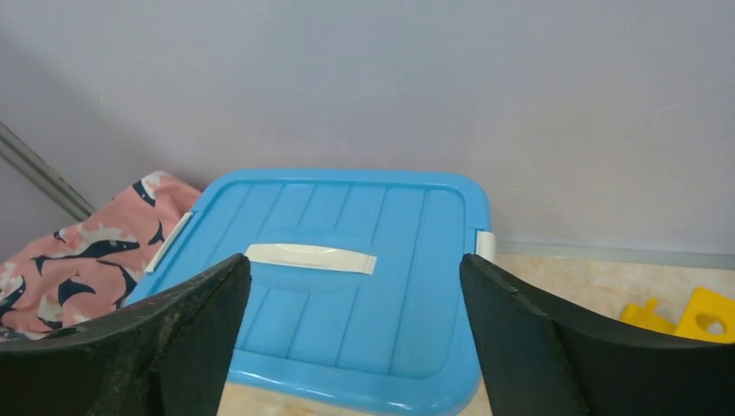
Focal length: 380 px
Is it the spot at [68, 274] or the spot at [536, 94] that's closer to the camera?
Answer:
spot at [536, 94]
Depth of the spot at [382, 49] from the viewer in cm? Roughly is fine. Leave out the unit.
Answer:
39
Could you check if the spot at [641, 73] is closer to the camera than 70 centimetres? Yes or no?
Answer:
Yes
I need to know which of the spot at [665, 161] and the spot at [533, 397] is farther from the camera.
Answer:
spot at [665, 161]
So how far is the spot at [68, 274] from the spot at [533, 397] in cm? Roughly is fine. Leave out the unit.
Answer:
66
